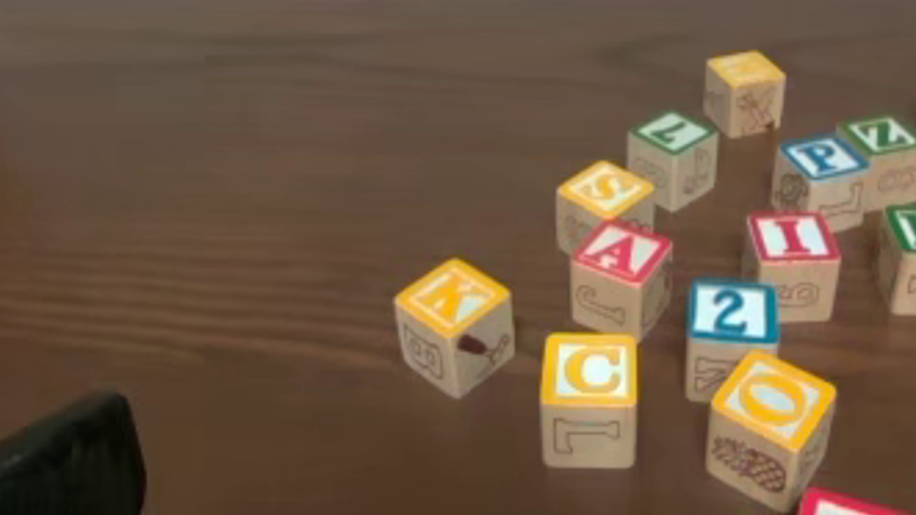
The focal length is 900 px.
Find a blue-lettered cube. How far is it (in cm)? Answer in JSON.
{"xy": [734, 308], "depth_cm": 30.3}
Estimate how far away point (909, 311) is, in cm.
34.0
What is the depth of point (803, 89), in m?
0.491
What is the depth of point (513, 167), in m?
0.434
